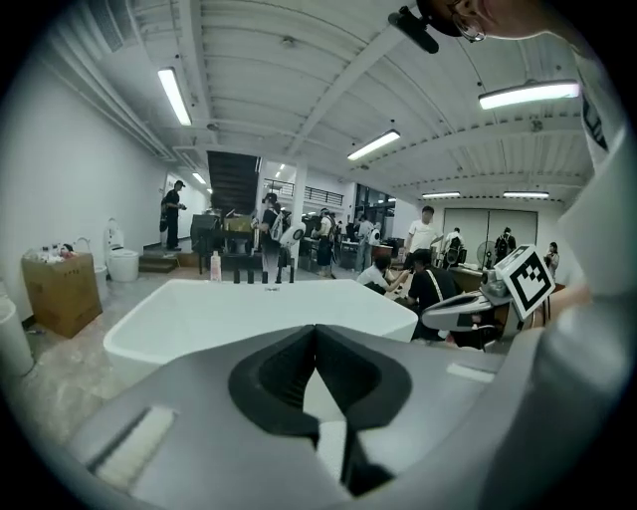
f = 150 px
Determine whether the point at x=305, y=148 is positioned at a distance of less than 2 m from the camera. No
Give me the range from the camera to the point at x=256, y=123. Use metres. Roughly 2.24 m
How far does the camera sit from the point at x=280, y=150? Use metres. Roughly 3.23 m
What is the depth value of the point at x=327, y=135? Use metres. Roughly 2.67 m
